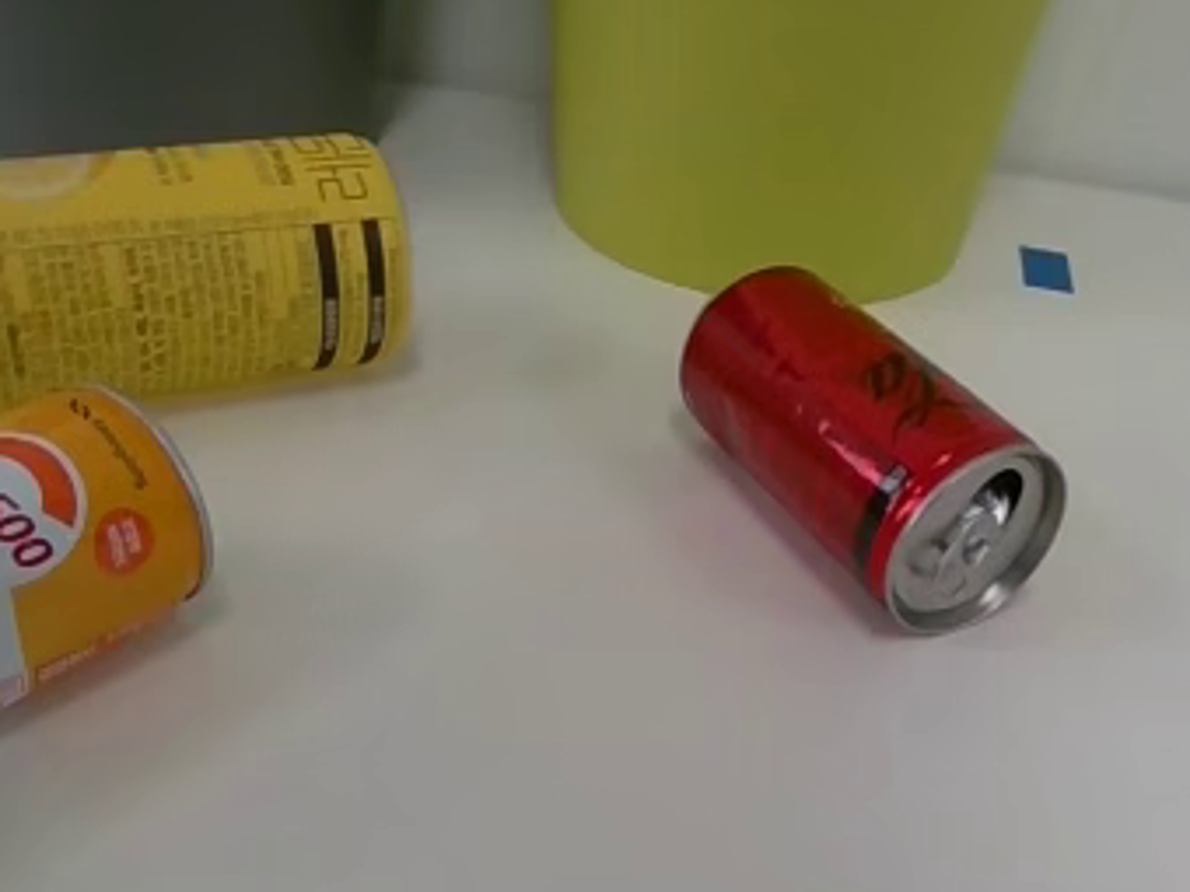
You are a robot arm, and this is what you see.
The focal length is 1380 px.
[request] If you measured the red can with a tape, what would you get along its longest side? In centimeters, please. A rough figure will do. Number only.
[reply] 11
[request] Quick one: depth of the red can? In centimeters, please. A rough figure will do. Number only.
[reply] 31
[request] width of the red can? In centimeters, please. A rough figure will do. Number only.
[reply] 5
